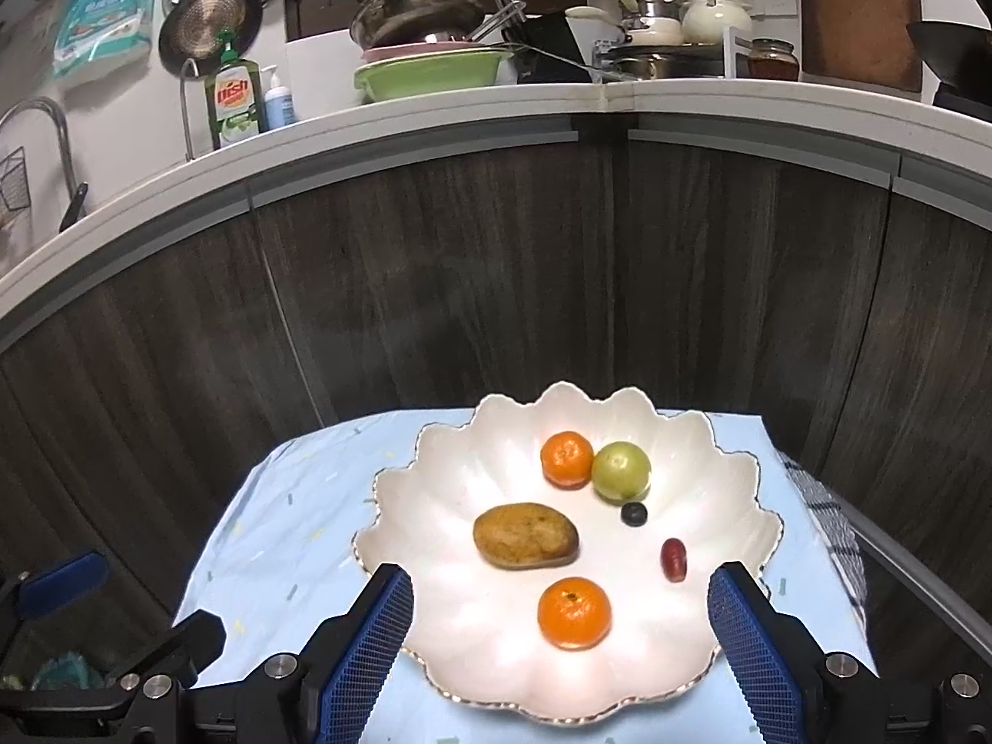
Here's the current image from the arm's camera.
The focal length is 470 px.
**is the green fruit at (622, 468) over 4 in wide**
no

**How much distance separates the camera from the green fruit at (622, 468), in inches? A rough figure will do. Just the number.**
14

